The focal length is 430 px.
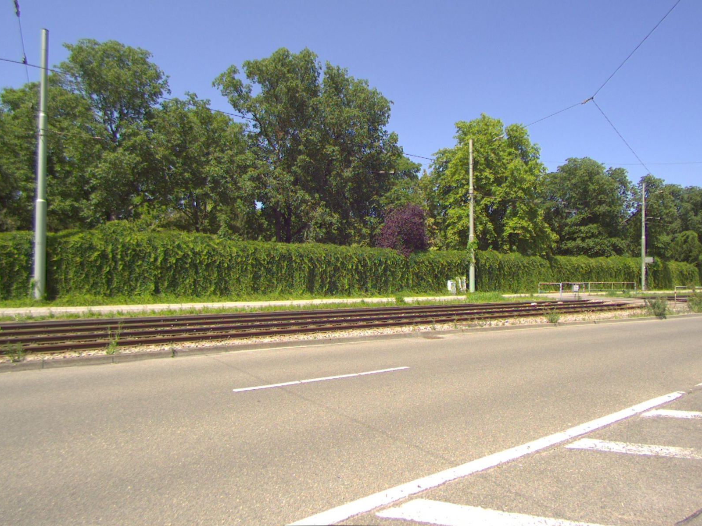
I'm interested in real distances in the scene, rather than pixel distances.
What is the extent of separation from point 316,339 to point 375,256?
55.7 feet

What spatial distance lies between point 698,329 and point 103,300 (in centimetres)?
2014

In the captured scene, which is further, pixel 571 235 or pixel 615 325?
pixel 571 235

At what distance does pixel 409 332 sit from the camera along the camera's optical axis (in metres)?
11.0

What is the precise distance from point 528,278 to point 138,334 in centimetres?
3138

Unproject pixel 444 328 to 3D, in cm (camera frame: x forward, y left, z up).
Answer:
(1161, -248, -167)

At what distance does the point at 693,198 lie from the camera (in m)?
62.7

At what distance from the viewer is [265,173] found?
95.3ft

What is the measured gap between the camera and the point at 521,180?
34.5 metres

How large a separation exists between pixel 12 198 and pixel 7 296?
24998 millimetres

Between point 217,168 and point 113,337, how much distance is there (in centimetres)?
1947

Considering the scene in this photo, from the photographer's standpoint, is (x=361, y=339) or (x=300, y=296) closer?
(x=361, y=339)

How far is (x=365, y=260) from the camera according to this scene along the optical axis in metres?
25.7

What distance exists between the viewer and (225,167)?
29.1m

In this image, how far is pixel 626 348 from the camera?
8815 mm

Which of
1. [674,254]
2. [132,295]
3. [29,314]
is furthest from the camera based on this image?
[674,254]

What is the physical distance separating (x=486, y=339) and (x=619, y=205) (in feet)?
150

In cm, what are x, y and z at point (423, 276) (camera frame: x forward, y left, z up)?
(2843, -469, -86)

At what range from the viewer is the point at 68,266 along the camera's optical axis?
17058 millimetres

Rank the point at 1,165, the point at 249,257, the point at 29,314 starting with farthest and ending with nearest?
1. the point at 1,165
2. the point at 249,257
3. the point at 29,314

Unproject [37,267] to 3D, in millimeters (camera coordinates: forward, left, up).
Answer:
(16278, 12139, -162)

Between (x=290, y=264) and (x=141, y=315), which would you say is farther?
(x=290, y=264)

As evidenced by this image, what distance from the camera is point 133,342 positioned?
895 centimetres
